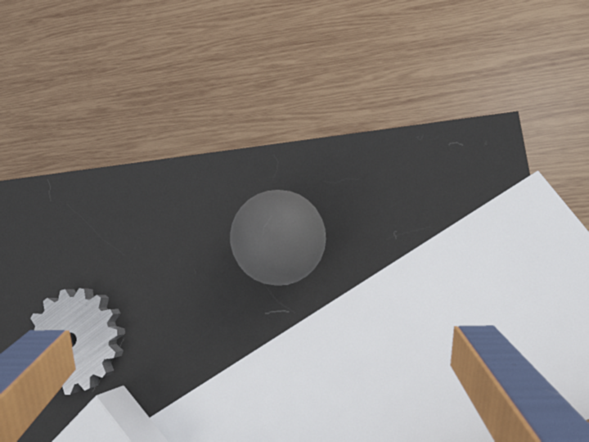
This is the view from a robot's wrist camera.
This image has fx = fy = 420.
Between the gear near x=87, y=331 and the ball near x=277, y=237, what's the distance? Use centimeters. Answer: 12.5
In this picture, how far from the camera is the gear near x=87, y=331? Use centimeters. Answer: 22.6
Does the camera see the surface at x=136, y=318 from a shorter distance than the ball near x=277, y=237? Answer: No
Between the surface at x=335, y=76 and the surface at x=136, y=318, how far is it? Use centimeters. Answer: 111.5
Find the depth of the surface at x=361, y=371. Use centimeters. Answer: 20.7
please estimate depth for the surface at x=371, y=207
Use centimeters. Answer: 22.0
Let me check the distance from the surface at x=361, y=371 to the surface at x=223, y=3. Use centimeters. Answer: 137.3
